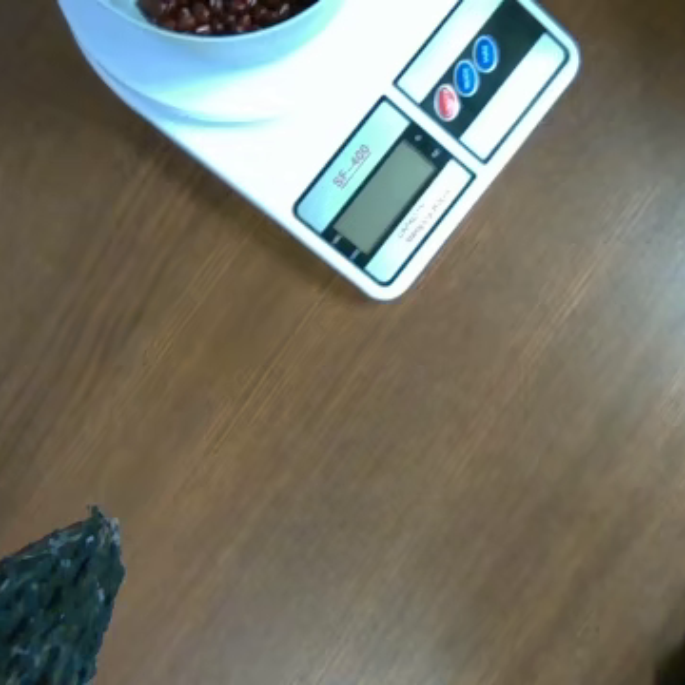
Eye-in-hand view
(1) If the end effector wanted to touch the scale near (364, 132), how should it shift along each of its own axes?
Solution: 2.4 cm left, 3.6 cm up, 21.9 cm forward
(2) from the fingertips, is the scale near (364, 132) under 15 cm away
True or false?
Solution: false
